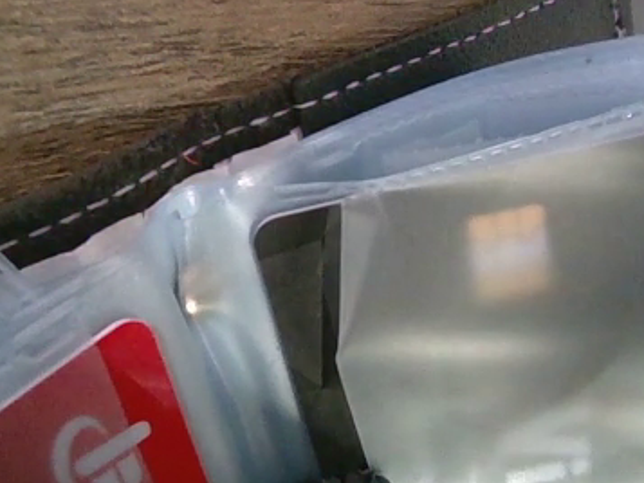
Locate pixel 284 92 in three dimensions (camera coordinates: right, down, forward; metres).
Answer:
(-0.004, -0.016, 0.079)

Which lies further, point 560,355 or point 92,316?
point 560,355

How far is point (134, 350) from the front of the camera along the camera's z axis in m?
0.060

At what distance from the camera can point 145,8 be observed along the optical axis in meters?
0.069

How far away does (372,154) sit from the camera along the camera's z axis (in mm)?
76

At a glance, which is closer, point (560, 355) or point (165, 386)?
point (165, 386)

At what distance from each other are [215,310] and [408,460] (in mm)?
35

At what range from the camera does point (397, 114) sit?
0.257 feet

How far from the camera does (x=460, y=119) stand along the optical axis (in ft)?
0.256

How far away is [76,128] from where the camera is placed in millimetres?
68

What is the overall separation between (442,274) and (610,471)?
0.040m

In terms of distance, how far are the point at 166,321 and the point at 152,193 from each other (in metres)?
0.014

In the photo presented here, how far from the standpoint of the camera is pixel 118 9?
0.067 metres

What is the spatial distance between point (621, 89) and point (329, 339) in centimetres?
4.2

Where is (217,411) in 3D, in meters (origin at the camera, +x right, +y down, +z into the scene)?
(-0.011, 0.018, 0.074)

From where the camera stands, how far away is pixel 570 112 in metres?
0.076

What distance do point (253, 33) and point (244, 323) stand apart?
0.031 meters

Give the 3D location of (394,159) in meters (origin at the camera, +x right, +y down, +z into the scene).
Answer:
(0.008, -0.009, 0.077)

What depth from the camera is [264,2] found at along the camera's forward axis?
0.075 m

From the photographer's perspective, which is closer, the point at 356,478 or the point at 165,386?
the point at 165,386

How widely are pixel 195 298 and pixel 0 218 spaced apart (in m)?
0.020
